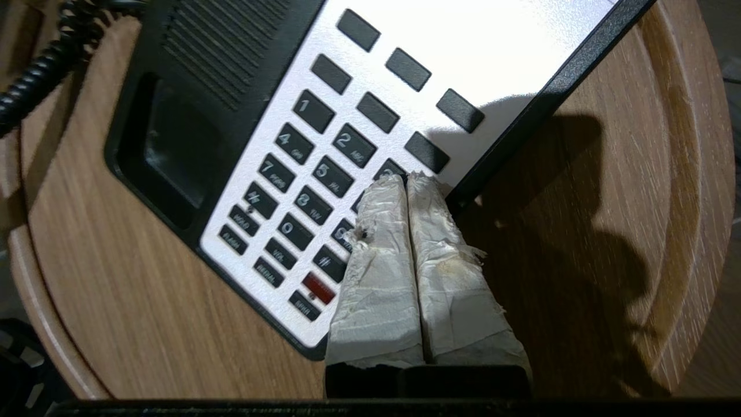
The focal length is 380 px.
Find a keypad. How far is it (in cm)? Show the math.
Location: (351, 142)
Opposite edges: (339, 132), (369, 158)
Size in the image = √((369 − 339)² + (158 − 132)²) = 40 px
True size ≈ 1.5 cm
Depth = focal length × true size ÷ size in the image = 380 × 1.5 ÷ 40 = 14.2 cm
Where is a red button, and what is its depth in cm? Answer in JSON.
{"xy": [325, 294], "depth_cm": 16.0}
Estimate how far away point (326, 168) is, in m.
0.145
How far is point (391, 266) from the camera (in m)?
0.088
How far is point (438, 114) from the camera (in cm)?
12.6
